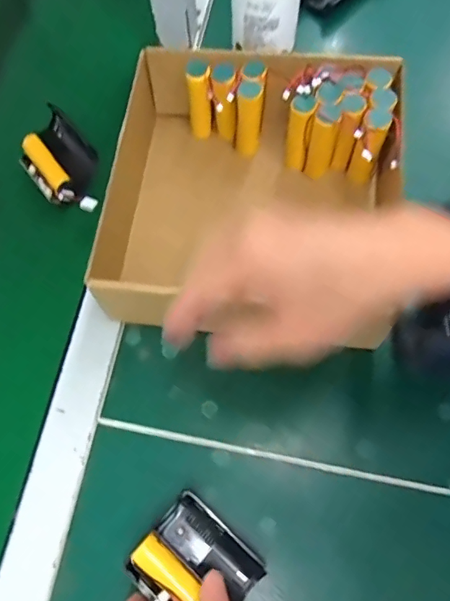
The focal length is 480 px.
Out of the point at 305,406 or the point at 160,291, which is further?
the point at 305,406

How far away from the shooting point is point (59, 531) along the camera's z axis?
1.161 ft

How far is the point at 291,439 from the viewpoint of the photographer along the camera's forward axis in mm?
381

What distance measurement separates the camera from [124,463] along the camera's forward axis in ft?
1.223

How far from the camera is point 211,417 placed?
38.4cm

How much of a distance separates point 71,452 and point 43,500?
0.041 meters

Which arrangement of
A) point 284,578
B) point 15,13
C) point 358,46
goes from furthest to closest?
point 15,13, point 358,46, point 284,578

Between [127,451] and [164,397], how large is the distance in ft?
0.170

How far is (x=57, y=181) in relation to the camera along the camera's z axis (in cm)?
45.0

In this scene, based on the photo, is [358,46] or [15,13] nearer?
[358,46]

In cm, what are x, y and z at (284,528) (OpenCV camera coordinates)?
(4.4, 17.1, 35.7)

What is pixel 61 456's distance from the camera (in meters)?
0.371

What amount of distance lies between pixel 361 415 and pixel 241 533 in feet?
0.427

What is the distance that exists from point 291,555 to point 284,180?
340 millimetres

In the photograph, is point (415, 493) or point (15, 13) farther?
point (15, 13)

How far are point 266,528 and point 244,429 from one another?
7.4cm

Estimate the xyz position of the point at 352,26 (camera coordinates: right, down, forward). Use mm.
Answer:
(144, -312, 589)

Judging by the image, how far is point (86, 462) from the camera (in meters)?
0.371

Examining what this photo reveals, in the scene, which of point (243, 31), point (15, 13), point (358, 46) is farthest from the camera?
point (15, 13)

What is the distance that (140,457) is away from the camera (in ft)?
1.229

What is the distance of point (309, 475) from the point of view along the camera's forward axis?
369mm

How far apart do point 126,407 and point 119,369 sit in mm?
33

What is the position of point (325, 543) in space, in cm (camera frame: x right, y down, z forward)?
(7.3, 18.1, 35.5)
